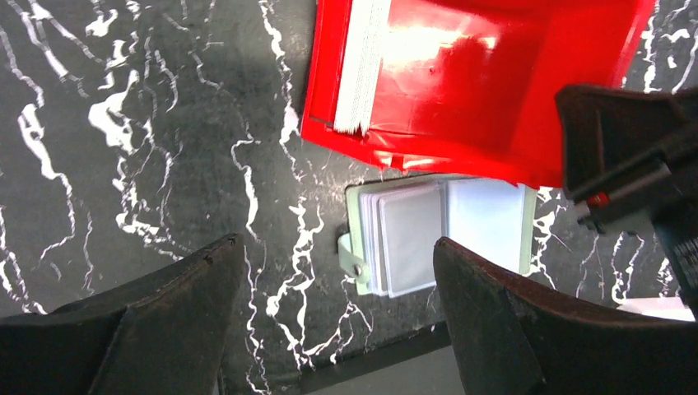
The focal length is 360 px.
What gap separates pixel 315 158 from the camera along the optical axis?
0.28 metres

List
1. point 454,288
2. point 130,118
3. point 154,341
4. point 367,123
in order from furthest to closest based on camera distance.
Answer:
point 130,118 > point 367,123 > point 454,288 > point 154,341

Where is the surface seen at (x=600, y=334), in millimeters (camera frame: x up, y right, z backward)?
(-21, 40, -54)

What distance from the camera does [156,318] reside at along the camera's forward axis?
3.24 inches

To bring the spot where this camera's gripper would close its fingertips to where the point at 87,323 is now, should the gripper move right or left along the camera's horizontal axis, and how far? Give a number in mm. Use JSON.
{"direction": "left", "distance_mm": 42}

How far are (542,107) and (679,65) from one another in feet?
0.51

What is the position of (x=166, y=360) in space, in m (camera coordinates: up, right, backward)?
(-0.039, -0.043, -0.087)

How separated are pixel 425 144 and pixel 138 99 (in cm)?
20.4

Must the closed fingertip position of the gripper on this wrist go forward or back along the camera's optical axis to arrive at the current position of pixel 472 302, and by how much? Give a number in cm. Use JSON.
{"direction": "back", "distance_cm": 4.2}

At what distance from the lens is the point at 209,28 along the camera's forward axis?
0.786 feet

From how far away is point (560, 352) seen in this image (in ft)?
0.21

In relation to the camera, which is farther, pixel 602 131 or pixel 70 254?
pixel 70 254

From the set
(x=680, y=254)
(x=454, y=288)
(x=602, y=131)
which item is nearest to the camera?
(x=454, y=288)

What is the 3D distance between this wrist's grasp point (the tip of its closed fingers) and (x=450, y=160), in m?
0.10

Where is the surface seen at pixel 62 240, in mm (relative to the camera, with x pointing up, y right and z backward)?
(-31, -219, -275)

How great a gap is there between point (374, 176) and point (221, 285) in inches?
7.39

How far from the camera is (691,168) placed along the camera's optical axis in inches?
5.71

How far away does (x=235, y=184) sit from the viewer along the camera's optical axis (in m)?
0.28

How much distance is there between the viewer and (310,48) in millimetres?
252

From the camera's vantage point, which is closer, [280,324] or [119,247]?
[119,247]

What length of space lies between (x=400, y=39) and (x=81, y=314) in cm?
25.1

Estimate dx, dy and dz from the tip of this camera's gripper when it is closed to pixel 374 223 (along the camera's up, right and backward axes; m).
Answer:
(0.000, 0.027, -0.135)

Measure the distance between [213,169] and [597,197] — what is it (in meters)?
0.25

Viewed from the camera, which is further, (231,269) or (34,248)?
(34,248)

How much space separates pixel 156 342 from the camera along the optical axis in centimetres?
8.2

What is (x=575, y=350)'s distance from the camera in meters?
0.06

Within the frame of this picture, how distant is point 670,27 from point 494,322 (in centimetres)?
33.9
